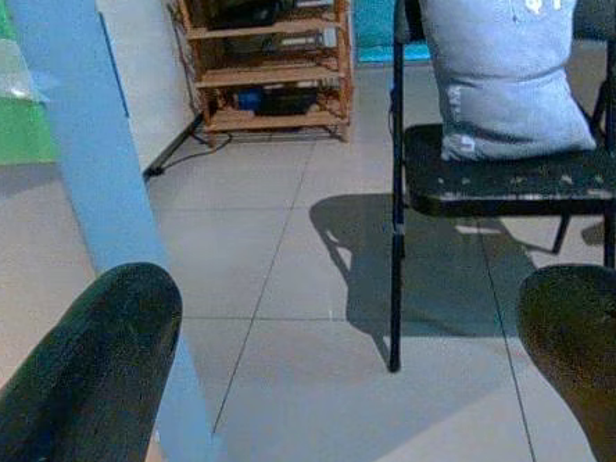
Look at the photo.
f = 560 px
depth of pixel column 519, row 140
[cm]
approximately 94.3 centimeters

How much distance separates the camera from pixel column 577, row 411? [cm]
approximately 9.3 centimeters

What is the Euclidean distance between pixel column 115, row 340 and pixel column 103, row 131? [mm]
approximately 508 millimeters

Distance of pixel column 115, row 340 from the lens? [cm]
approximately 7.6 centimeters

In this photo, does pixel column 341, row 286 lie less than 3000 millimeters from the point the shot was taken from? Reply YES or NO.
YES

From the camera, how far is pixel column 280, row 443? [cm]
approximately 93.2 centimeters

